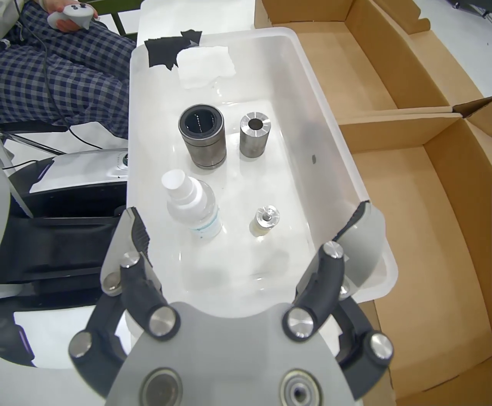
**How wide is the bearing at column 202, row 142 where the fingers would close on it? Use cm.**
Something like 4.7 cm.

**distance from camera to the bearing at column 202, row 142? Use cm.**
About 20.1 cm.

